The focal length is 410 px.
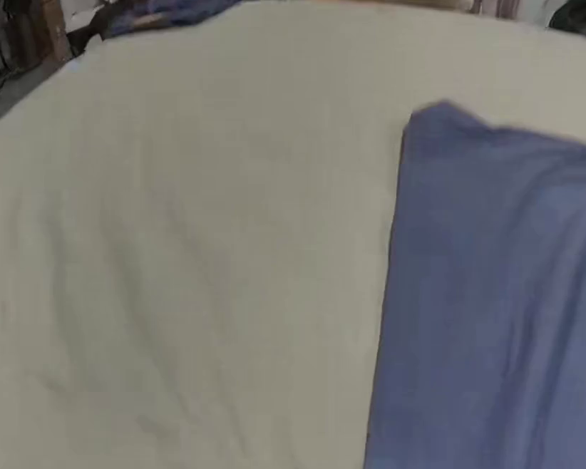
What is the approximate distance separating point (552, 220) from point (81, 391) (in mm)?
358

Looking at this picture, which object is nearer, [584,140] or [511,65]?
[584,140]

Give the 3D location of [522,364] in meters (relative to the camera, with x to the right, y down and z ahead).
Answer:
(0.129, 0.074, 0.197)

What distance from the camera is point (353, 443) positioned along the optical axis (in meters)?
0.186

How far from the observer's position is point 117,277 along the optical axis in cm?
29.2

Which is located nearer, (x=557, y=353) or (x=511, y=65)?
(x=557, y=353)

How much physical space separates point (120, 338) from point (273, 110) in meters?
0.286

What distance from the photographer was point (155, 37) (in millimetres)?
772

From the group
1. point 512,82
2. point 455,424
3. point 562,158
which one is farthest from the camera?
point 512,82

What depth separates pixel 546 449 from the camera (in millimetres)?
159

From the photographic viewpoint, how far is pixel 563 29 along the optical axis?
3.653ft

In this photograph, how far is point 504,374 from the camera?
0.196m

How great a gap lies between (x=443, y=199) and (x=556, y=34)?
77.1cm

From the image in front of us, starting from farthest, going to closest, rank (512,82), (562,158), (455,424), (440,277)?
(512,82), (562,158), (440,277), (455,424)

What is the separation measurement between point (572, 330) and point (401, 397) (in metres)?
0.121

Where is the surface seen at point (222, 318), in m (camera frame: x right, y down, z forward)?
(-0.046, 0.051, 0.253)

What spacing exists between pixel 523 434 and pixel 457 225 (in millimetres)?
161

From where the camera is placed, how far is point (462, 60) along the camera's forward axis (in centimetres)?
54.7

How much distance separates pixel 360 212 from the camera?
0.306 m

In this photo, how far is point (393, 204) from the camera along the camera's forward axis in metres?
0.308

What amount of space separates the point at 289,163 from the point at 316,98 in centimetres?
13.6

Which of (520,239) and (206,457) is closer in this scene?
(206,457)

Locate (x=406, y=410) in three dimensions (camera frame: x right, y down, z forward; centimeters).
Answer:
(5.6, 9.2, 19.3)
